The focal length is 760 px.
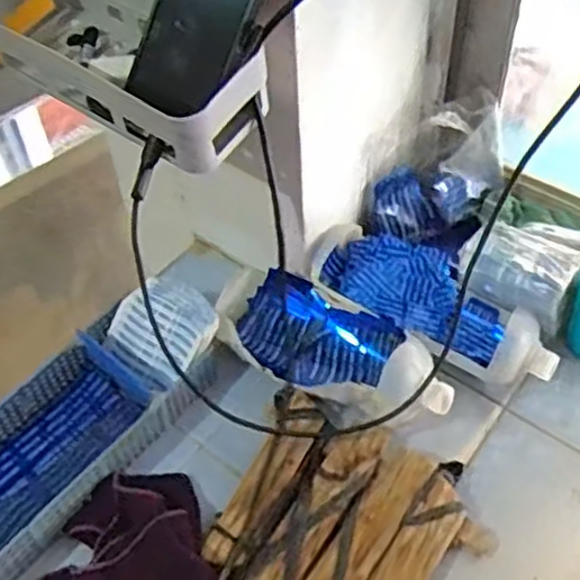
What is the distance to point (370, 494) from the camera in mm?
669

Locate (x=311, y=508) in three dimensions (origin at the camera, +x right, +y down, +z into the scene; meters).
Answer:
(0.018, 0.180, 0.664)

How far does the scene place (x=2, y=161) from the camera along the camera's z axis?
6.376ft

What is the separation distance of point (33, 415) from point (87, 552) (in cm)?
15.0

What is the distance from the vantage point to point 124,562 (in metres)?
0.65

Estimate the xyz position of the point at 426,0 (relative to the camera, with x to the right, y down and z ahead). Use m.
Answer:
(0.138, -0.292, 0.740)

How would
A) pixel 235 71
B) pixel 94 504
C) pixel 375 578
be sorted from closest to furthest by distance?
1. pixel 235 71
2. pixel 375 578
3. pixel 94 504

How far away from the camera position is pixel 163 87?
1.915 ft

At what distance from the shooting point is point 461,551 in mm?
659

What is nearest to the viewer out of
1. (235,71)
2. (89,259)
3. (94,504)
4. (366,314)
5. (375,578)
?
(235,71)

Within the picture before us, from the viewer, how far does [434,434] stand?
28.11 inches

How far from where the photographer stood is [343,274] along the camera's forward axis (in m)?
0.83

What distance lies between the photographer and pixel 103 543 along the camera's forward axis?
0.66 metres

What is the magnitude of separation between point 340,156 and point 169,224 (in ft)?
0.87

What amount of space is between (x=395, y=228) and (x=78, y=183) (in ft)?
1.46

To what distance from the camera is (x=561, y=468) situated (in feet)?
2.32

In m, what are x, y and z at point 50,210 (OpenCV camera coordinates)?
(-0.324, -0.109, 1.021)

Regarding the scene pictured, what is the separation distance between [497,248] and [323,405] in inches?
8.77

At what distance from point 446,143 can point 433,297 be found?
7.53 inches

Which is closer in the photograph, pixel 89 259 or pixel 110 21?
pixel 110 21

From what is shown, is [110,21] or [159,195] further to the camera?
[159,195]

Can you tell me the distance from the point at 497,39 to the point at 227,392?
0.46 metres

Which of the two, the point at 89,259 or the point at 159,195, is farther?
the point at 89,259
